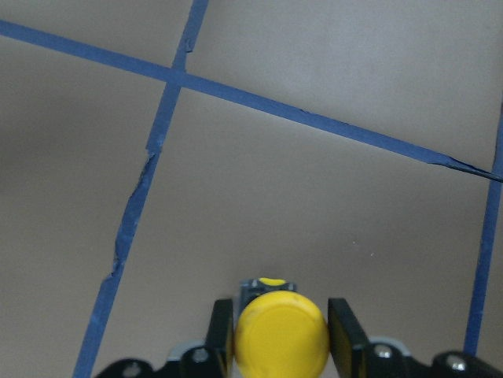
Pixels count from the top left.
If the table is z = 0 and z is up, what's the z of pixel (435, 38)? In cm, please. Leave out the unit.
0.0
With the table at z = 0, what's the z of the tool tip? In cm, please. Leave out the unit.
6.8
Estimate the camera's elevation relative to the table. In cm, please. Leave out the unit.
23.1
